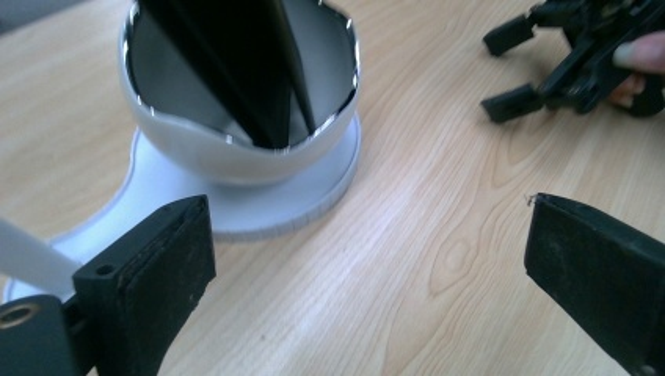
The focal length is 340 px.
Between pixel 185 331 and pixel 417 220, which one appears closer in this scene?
pixel 185 331

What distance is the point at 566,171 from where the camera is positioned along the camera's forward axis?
0.257 meters

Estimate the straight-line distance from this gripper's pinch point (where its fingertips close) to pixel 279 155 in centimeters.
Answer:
7.4

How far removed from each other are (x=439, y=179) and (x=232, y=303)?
0.165 m

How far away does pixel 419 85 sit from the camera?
0.309 m

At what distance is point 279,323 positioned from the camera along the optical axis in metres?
0.193

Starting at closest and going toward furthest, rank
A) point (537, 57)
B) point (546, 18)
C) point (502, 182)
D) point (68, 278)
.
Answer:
point (68, 278)
point (502, 182)
point (546, 18)
point (537, 57)

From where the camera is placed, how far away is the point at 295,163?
18.7cm

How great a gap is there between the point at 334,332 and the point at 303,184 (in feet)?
0.314

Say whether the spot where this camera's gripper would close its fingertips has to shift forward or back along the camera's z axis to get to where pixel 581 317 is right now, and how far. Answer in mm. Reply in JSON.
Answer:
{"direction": "back", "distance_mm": 39}

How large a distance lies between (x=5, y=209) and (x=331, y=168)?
22.5 cm

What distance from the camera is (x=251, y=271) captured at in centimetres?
20.9

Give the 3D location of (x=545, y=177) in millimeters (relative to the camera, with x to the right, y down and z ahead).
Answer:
(159, -8, 253)

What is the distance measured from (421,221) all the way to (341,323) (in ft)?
0.283

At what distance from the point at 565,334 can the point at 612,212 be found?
0.338ft

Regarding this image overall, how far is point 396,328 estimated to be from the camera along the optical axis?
0.632ft

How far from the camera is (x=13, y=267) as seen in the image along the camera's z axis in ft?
0.524

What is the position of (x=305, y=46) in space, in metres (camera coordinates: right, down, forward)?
(-0.020, -0.100, 0.239)

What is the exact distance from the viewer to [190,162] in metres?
0.177

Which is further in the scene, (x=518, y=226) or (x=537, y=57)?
(x=537, y=57)

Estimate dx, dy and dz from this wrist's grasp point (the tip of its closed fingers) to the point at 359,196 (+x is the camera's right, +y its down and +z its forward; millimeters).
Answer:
(10, -2, 128)

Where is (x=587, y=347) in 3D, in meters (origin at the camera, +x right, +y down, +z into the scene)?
(0.142, 0.089, 0.188)

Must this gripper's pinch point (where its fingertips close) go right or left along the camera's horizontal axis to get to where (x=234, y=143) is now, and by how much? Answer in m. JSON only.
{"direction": "left", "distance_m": 0.056}

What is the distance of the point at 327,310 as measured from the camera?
197 mm

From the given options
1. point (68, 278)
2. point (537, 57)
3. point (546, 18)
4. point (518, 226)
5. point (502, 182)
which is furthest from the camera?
point (537, 57)

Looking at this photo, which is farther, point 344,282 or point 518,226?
point 518,226

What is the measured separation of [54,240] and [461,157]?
282 mm
